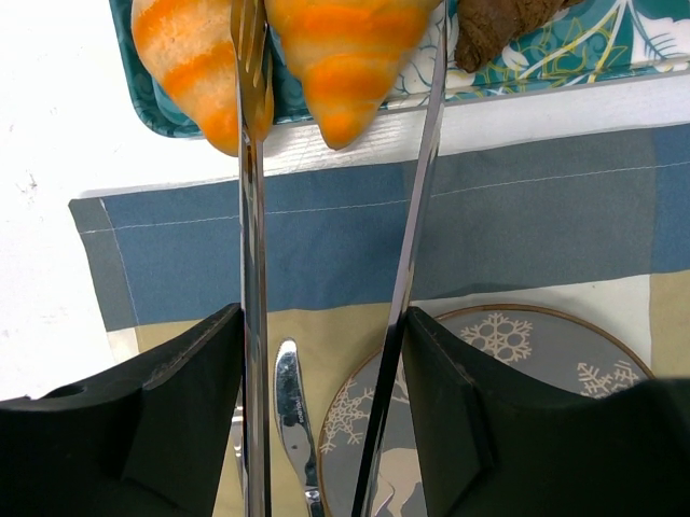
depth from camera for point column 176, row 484 Approx. 8.7 cm
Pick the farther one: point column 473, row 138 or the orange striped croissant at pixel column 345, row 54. Point column 473, row 138
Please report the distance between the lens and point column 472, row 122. Approx. 23.0 cm
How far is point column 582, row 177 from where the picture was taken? Approx. 23.1 cm
